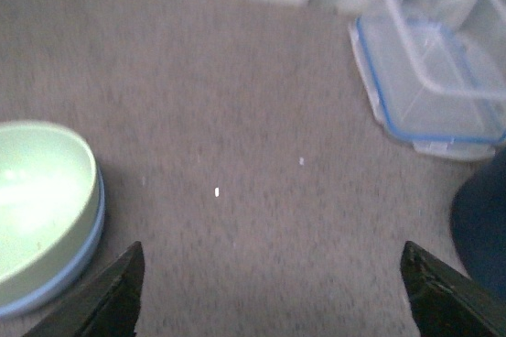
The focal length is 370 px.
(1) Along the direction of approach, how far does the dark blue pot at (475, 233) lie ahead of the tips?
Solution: 5.6 in
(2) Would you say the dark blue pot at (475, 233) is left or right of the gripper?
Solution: Right
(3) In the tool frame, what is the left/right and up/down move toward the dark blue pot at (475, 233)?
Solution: Right by 6.9 in / down by 4.4 in
